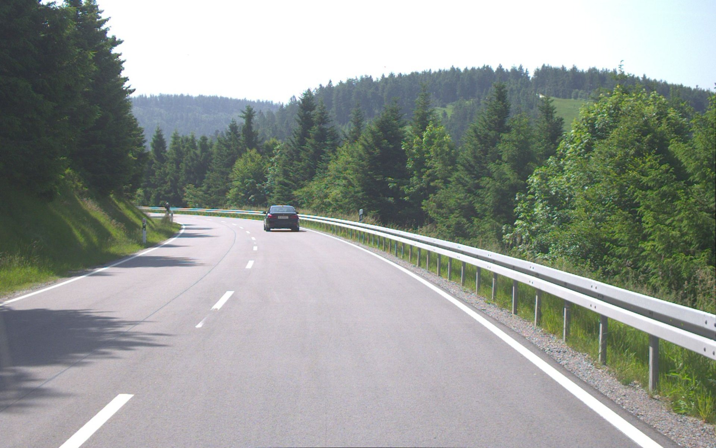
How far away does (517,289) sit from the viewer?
20514 millimetres

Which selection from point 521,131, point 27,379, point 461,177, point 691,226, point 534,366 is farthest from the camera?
point 461,177

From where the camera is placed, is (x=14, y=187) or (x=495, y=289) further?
(x=14, y=187)

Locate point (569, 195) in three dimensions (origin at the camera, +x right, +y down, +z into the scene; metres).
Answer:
(7.16, -0.81, 42.87)

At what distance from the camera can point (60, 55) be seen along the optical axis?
1553 inches

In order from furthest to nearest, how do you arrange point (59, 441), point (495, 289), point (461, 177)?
point (461, 177) > point (495, 289) > point (59, 441)

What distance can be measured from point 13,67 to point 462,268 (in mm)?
17305

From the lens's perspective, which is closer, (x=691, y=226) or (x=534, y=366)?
(x=534, y=366)

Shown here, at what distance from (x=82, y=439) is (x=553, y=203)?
3861 centimetres

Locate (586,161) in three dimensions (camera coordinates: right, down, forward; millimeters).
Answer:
(7757, -1921, 43018)

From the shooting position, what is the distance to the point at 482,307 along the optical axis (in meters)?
19.2

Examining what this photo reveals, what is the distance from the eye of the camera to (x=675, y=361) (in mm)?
11398

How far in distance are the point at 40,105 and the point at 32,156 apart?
1.58 m

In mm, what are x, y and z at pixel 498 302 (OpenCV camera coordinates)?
(2253, 1296, 20216)

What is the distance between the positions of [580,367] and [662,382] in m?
1.61

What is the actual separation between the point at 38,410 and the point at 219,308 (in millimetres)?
9123

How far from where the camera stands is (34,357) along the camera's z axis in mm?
12907

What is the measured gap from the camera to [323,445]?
320 inches

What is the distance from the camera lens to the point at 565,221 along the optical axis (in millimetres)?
46293

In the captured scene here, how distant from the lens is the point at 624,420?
915cm

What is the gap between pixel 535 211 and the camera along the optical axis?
44900mm

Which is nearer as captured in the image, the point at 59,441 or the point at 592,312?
the point at 59,441

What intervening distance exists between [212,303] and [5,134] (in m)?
20.1
